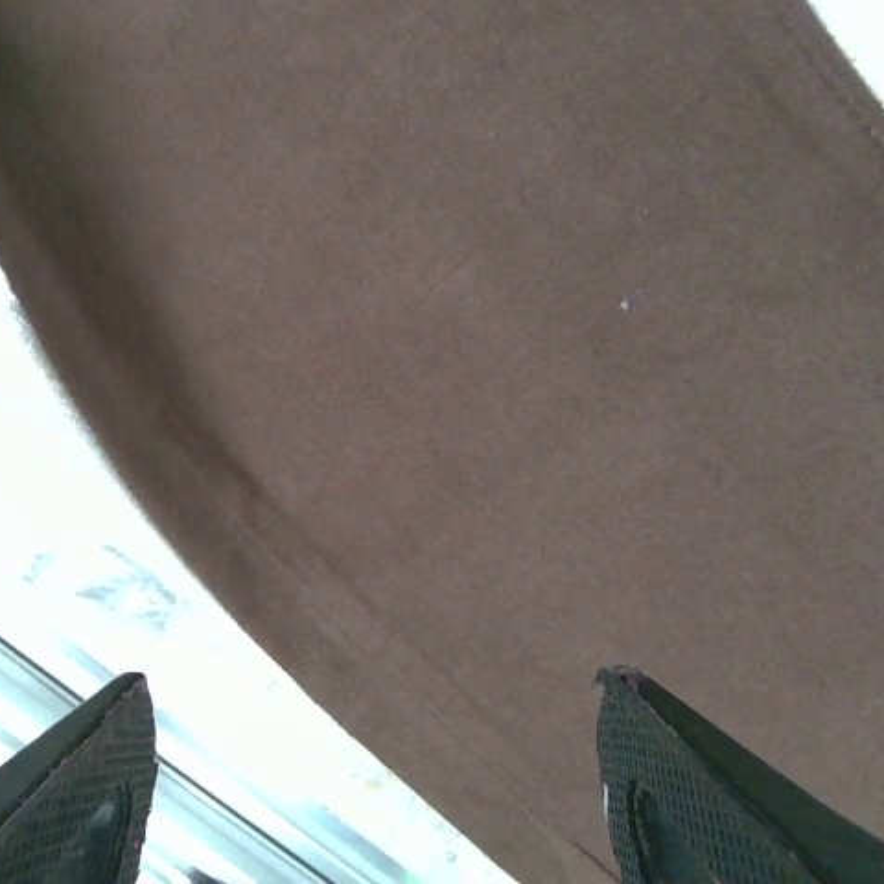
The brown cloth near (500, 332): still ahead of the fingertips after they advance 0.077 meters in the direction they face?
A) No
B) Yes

B

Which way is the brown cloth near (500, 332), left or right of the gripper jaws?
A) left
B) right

B

